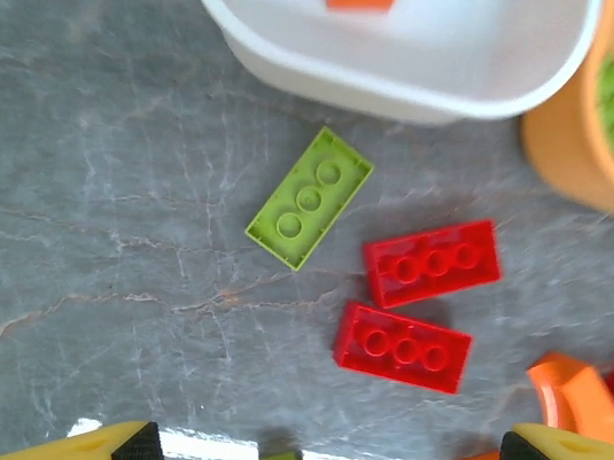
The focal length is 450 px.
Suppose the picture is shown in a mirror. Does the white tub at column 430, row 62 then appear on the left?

Yes.

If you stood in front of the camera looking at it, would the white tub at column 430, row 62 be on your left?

Yes.

